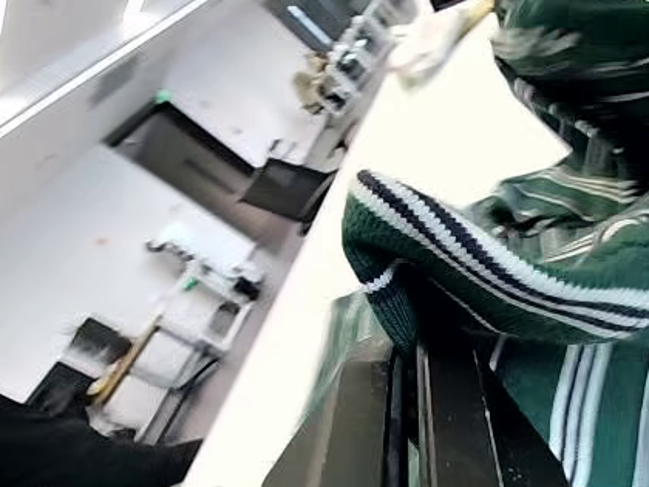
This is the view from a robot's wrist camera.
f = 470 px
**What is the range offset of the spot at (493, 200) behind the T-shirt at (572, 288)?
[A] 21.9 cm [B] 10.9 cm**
[A]

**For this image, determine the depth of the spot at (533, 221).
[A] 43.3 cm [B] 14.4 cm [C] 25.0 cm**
[C]

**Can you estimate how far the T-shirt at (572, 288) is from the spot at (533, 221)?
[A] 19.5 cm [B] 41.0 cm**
[A]

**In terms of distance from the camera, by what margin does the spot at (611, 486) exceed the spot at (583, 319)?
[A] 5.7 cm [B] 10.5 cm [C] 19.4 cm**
[A]

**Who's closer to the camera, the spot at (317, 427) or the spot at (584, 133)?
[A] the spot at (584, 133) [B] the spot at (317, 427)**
[B]

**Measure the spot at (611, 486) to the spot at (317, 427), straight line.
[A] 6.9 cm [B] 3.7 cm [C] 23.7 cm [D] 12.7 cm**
[D]

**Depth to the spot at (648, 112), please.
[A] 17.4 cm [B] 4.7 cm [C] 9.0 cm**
[A]

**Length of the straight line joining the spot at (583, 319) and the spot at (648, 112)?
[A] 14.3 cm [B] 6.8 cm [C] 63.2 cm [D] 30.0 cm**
[A]

